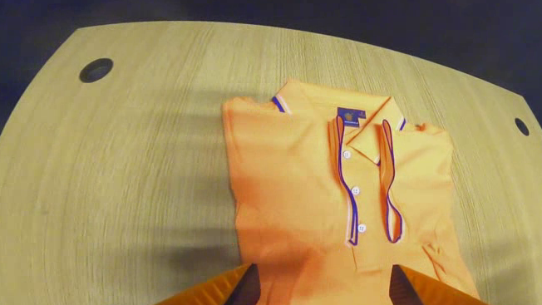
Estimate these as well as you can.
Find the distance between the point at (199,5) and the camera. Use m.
0.385 metres

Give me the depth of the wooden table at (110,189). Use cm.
24.1 centimetres

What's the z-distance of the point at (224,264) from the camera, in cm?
21.9 centimetres

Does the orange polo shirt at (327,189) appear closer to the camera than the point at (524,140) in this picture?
yes

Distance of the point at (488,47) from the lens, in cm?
37.0 centimetres

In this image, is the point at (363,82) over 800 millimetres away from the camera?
no

